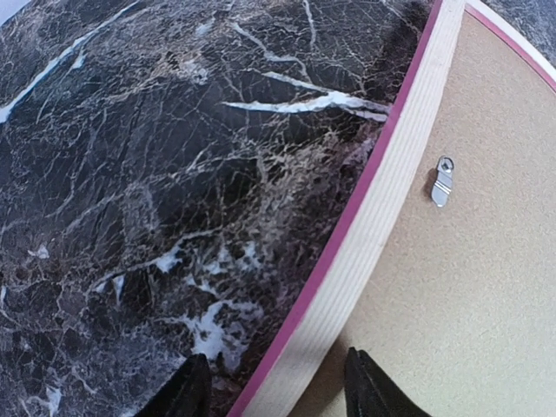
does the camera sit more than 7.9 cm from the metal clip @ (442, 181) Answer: yes
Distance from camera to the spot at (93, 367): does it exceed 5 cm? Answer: yes
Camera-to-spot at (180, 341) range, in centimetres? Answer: 10.4
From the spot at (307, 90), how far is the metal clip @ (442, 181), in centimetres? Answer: 6.8
